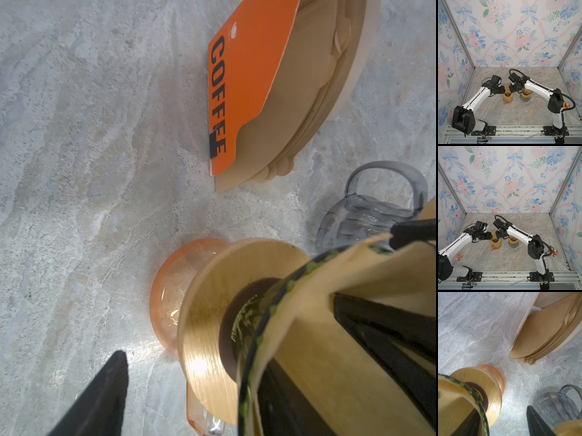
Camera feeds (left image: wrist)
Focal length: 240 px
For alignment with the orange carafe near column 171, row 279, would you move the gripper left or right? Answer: left
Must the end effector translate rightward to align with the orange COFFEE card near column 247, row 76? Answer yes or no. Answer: Yes
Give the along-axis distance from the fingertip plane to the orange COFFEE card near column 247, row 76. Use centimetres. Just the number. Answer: 13.4
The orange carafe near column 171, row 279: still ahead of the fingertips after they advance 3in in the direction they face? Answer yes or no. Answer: Yes
